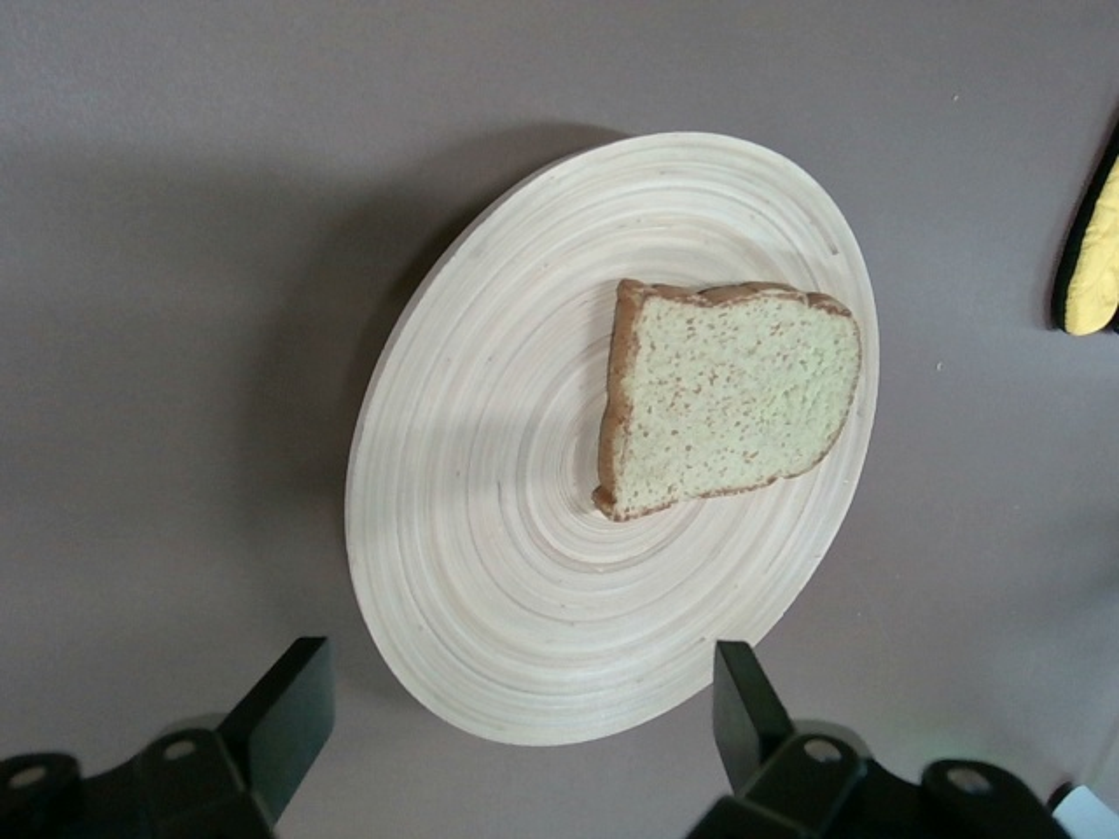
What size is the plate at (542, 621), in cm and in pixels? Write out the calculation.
Actual span ~ 29.3 cm
Edge pixels: (443, 718), (780, 156)
Apparent span = sqrt((780 - 443)**2 + (718 - 156)**2) = 655 px
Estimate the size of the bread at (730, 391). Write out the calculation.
Actual span ~ 11.1 cm
Edge pixels: (719, 494), (743, 286)
Apparent span = sqrt((743 - 719)**2 + (494 - 286)**2) = 209 px
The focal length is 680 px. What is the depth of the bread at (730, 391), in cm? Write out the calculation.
Depth = focal length * actual span / apparent span = 680 * 11.1 / 209 = 36.1 cm
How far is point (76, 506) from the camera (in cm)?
24.0
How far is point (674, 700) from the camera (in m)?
0.389
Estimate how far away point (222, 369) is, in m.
0.251
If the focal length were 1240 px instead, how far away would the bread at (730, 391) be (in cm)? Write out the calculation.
Depth = focal length * actual span / apparent span = 1240 * 11.1 / 209 = 65.9 cm
